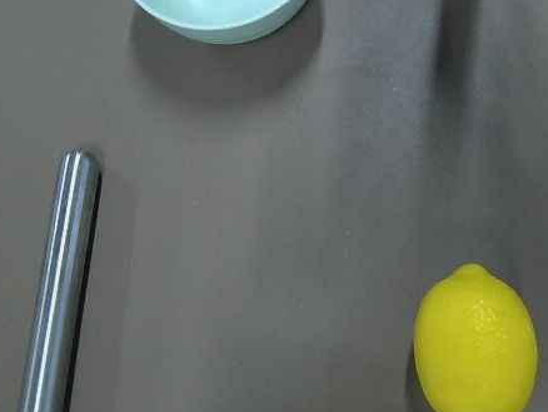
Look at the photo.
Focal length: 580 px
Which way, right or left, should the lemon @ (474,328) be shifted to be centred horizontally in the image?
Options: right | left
left
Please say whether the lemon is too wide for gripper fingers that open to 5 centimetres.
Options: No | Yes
Yes
